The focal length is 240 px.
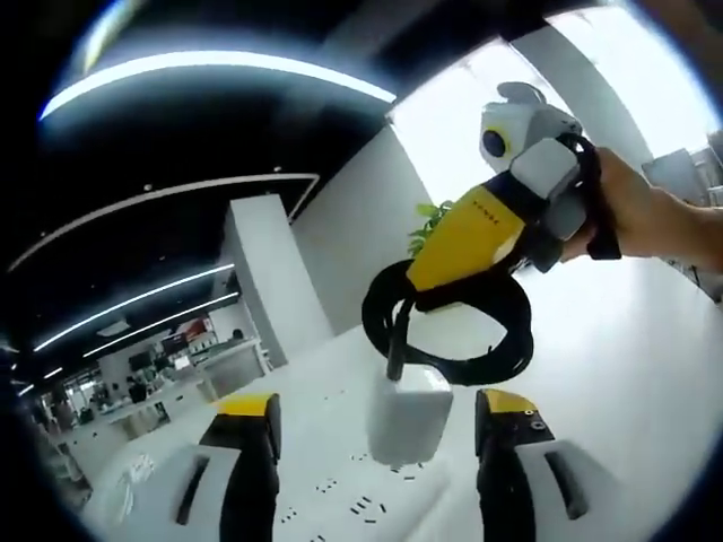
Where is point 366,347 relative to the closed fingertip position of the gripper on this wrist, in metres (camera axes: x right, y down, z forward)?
(-0.017, 0.126, 0.537)

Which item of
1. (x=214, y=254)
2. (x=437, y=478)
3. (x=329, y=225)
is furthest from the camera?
(x=214, y=254)

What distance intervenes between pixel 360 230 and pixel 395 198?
0.603 m

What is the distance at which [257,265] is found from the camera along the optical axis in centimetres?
237.2

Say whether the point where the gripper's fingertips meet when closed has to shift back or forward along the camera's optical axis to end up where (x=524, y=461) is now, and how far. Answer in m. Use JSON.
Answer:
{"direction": "back", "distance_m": 0.076}

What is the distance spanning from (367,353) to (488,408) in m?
0.520

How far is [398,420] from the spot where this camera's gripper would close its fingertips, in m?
0.037

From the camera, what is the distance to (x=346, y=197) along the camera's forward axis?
108.20 inches

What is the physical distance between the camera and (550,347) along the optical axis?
0.231m

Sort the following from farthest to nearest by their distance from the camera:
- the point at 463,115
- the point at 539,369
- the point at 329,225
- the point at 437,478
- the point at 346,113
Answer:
the point at 329,225, the point at 346,113, the point at 463,115, the point at 539,369, the point at 437,478

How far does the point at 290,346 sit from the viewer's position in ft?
7.960

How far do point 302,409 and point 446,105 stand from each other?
2547 millimetres

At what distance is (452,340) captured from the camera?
1.410 ft

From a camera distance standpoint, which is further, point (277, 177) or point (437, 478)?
point (277, 177)

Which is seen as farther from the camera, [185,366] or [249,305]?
[185,366]

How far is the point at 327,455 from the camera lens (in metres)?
0.222

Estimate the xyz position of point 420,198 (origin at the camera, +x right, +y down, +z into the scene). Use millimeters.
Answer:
(466, -856, 2215)

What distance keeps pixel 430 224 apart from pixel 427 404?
827mm

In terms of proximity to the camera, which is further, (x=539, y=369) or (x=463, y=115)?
(x=463, y=115)

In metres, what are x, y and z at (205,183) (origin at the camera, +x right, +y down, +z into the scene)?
(-1.775, -1.070, 1.882)

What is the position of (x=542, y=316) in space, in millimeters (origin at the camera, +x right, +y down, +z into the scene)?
(278, 52, 318)

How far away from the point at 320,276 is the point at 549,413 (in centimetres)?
343.0

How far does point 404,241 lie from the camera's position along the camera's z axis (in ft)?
8.049

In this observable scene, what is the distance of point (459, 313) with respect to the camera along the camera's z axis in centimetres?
58.1

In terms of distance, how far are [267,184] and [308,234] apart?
1.007m

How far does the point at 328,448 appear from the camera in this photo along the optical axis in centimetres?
23.5

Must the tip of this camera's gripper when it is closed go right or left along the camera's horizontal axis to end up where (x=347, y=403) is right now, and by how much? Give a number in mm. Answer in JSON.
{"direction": "left", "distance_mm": 39}
